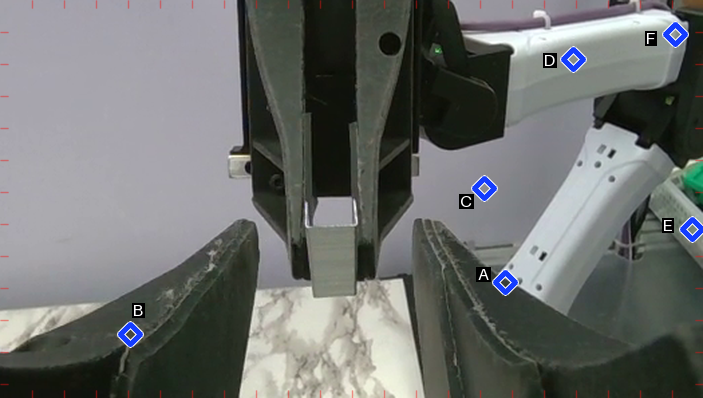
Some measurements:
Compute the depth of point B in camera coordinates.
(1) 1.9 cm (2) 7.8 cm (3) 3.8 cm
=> (2) 7.8 cm
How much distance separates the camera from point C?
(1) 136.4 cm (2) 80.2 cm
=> (2) 80.2 cm
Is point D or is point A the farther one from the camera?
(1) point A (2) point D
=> (2) point D
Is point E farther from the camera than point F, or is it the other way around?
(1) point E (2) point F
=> (1) point E
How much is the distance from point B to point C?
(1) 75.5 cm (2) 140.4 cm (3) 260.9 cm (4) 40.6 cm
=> (1) 75.5 cm
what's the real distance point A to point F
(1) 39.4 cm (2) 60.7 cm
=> (1) 39.4 cm
